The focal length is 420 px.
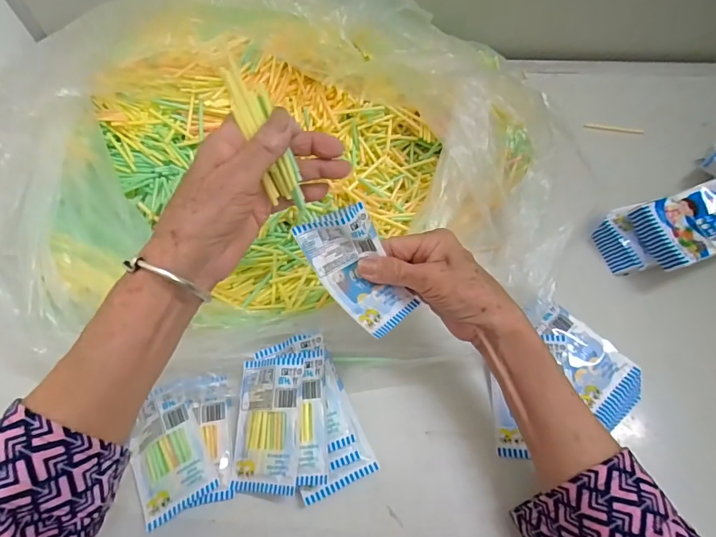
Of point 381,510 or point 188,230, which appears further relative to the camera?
point 381,510

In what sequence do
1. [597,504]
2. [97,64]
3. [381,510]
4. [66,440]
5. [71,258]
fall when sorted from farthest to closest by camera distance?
[97,64]
[71,258]
[381,510]
[597,504]
[66,440]

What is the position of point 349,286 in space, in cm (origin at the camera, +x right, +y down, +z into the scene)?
(-0.7, 1.4, 32.5)

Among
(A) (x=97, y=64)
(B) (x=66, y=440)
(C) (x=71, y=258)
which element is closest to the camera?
(B) (x=66, y=440)

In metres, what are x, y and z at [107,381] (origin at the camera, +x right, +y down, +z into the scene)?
(-0.144, 0.065, 0.240)

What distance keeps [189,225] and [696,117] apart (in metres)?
0.67

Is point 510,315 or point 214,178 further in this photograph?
point 510,315

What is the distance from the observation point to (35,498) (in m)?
0.22

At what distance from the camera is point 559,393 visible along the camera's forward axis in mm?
287

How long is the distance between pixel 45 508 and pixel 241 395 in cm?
16.5

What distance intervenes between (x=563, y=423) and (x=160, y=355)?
26.8 centimetres

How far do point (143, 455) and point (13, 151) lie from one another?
33.0cm

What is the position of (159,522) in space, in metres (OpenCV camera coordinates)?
(-0.159, 0.203, 0.333)

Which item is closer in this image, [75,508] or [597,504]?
[75,508]

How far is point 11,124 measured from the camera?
425 millimetres

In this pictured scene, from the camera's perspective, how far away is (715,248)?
0.39m

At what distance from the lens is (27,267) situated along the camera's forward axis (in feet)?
1.20

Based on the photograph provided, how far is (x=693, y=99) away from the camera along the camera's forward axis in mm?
574

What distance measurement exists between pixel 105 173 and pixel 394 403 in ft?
1.18

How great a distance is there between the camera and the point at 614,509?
9.99 inches

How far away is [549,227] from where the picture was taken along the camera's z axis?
0.40 m

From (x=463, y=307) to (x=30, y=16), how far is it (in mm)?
773

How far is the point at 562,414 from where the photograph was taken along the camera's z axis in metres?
0.28
